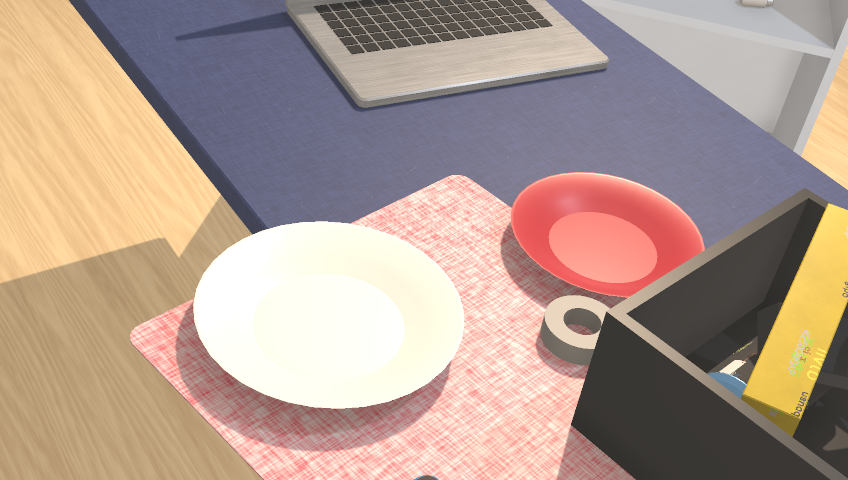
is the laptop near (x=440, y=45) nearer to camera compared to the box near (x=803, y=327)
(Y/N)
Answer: N
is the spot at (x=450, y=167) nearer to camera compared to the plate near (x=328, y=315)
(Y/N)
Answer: N
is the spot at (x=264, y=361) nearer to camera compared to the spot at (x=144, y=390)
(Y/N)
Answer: Y
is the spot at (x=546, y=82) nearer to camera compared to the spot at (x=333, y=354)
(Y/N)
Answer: N
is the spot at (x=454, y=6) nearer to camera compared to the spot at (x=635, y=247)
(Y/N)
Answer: N
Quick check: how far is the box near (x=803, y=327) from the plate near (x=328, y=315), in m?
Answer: approx. 0.366 m
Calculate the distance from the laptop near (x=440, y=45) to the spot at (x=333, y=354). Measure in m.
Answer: approx. 0.503 m
